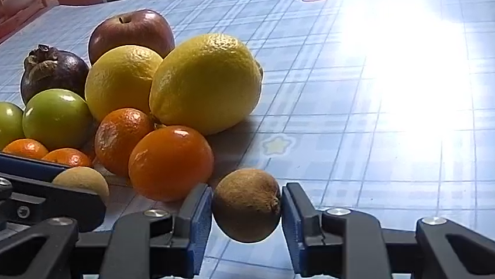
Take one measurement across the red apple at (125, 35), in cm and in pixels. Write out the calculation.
Actual size ≈ 6.4 cm
Edges: (89, 39), (172, 31)
Size in pixels = √((172 − 89)² + (39 − 31)²) = 83 px
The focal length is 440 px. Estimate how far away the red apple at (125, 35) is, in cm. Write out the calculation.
Depth = focal length × actual size / size in pixels = 440 × 6.4 / 83 = 33.9 cm
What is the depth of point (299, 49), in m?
0.32
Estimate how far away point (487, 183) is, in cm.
16.3
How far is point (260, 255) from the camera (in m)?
0.17
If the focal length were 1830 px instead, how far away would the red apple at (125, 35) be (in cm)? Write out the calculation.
Depth = focal length × actual size / size in pixels = 1830 × 6.4 / 83 = 141.1 cm
